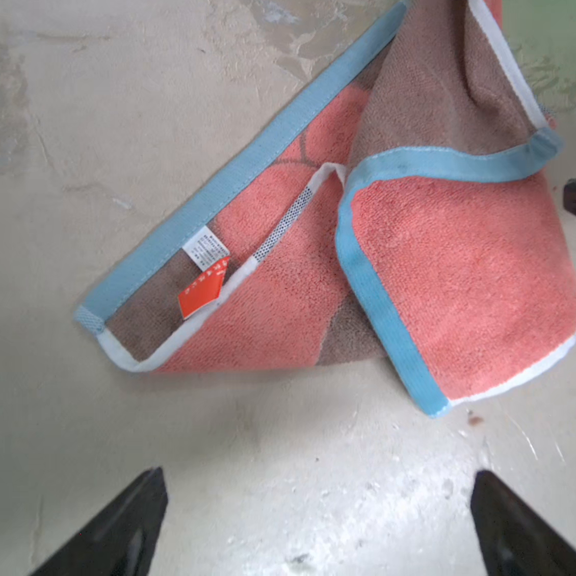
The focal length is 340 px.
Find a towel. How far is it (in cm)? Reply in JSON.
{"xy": [374, 235], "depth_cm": 16.4}
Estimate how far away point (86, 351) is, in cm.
15.4
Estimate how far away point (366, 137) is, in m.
0.159
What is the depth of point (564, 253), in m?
0.182
